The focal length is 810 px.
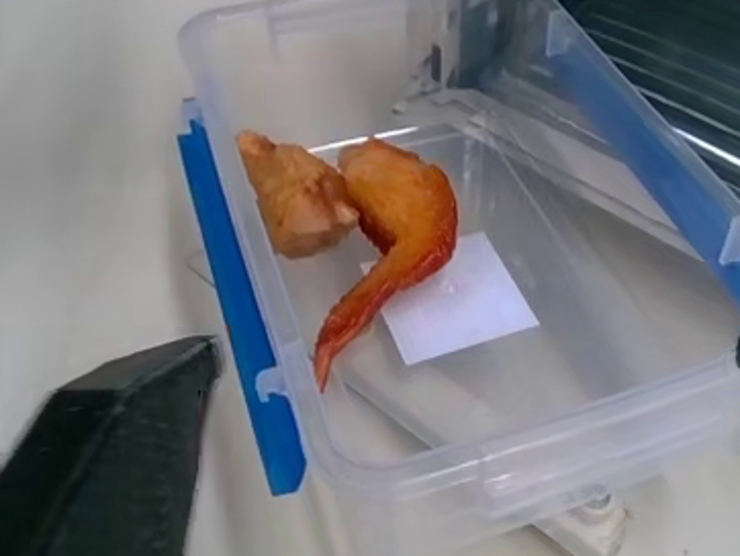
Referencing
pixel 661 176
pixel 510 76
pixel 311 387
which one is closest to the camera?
pixel 311 387

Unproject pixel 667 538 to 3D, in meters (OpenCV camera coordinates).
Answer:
(0.092, 0.080, 0.239)

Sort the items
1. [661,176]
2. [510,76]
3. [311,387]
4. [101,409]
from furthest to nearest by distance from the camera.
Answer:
[510,76]
[661,176]
[311,387]
[101,409]

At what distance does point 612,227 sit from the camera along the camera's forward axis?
1.088 feet

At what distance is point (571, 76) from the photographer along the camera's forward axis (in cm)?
31.2

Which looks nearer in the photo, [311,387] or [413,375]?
[311,387]

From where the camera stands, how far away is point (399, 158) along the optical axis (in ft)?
0.975

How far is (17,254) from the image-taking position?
0.355m

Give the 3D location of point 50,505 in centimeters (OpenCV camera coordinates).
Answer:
(-2.4, 1.7, 6.4)

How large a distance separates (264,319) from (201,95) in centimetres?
10.7

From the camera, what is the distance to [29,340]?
322 mm

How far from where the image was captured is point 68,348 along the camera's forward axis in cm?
31.7

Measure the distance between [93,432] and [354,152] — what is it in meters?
0.242

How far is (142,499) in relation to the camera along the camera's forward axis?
0.253 ft

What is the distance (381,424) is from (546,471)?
8.0cm

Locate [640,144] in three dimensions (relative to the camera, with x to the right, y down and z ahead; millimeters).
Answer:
(93, -46, 271)

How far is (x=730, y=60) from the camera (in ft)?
1.197

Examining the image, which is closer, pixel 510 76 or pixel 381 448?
pixel 381 448

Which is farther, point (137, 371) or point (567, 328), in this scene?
point (567, 328)

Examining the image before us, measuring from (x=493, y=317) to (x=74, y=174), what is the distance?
0.211m

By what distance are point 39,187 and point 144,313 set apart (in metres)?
0.102

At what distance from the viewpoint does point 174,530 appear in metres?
0.086

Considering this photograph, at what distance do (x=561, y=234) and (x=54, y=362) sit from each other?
0.204 metres
